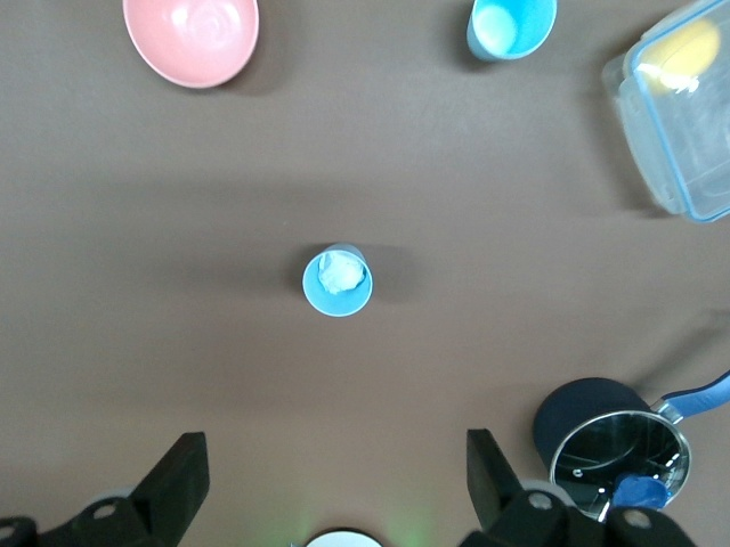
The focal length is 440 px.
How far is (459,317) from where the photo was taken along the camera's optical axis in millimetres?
583

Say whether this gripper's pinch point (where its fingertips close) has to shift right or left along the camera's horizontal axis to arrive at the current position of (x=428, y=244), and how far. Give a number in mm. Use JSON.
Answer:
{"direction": "right", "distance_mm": 87}

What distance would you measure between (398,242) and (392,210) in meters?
0.041

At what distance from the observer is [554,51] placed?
0.483m

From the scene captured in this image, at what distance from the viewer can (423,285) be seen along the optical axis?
0.571 metres

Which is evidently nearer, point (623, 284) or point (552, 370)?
point (623, 284)

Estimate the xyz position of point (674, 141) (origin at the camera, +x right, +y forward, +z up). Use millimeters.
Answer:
(317, 451, 138)

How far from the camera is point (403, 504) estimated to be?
68.1 centimetres

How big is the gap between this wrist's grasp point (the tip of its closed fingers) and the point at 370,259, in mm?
407

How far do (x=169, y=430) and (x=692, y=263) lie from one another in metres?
0.753

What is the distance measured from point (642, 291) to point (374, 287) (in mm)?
345

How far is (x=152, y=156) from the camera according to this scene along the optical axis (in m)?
0.531

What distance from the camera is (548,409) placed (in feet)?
1.972

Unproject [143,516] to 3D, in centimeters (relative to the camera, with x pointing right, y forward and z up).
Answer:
(-5.6, 11.0, -6.1)

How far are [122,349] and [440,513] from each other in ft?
1.755

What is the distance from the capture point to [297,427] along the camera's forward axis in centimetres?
64.4

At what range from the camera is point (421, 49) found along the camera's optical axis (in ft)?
1.597

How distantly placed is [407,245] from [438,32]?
0.243 meters

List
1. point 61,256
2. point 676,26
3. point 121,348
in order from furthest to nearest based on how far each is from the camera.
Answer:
point 121,348, point 61,256, point 676,26

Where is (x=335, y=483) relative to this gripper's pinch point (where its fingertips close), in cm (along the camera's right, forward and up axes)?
(-3.8, 50.9, -26.0)

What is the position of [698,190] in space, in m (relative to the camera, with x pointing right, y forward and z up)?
(0.353, 0.466, 0.090)

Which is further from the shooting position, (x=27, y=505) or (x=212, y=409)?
(x=27, y=505)

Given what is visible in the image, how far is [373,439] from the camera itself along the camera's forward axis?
2.119ft

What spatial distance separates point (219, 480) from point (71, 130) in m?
0.530

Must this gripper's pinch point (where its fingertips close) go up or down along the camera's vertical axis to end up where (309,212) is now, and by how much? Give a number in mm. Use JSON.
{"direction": "up", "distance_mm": 137}

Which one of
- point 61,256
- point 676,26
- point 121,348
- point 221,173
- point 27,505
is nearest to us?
point 676,26

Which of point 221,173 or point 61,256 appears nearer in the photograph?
point 221,173
